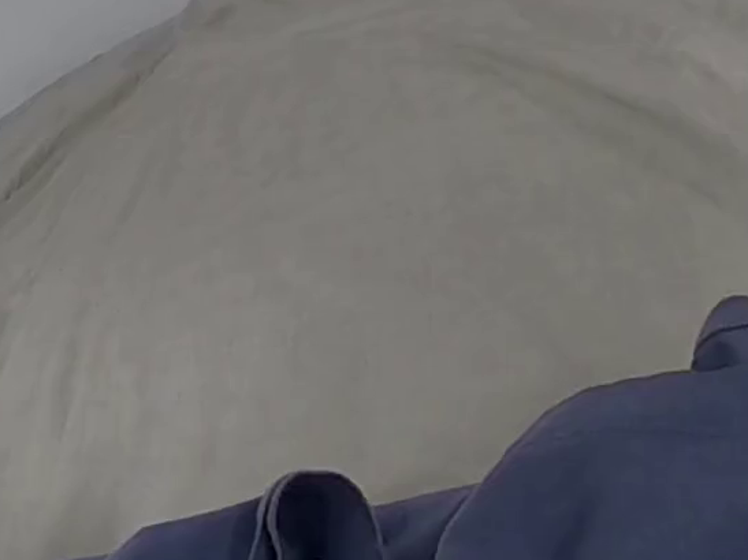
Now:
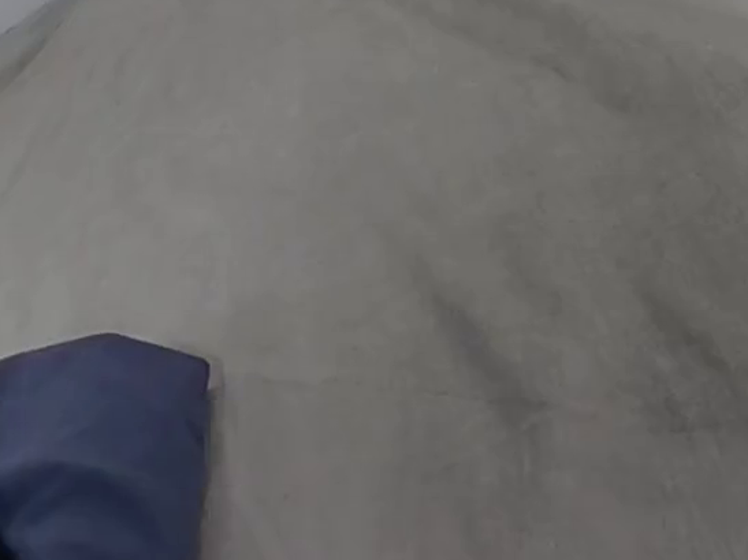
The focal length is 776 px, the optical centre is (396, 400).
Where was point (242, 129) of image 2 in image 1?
[381, 209]
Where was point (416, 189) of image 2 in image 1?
[576, 301]
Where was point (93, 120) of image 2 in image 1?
[208, 173]
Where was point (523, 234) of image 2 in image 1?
[687, 362]
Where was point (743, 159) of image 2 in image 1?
out of view
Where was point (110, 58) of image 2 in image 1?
[220, 108]
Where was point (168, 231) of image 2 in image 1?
[307, 305]
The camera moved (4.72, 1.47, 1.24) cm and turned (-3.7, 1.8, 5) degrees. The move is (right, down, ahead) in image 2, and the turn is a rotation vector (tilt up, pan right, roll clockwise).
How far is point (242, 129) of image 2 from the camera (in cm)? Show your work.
Match in image 1: (381, 209)
Lens distortion: too large to triangulate
Depth by eye ~ 36.6 cm
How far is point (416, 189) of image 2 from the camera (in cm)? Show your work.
Match in image 1: (576, 301)
Lens distortion: small
With the camera's turn undone = (576, 301) rotated by (3.7, -1.8, -5) degrees = (541, 236)
Shift in x = 541 - 416 = 125 px
Pixels from centre = 541 - 396 = 145 px
Depth = (focal length * move right - pixels from centre * move ahead) / shift = (776 * 4.72 - 145 * 1.24) / 125 = (3662.72 - 179.8) / 125 = 3482.92 / 125 = 27.9 cm
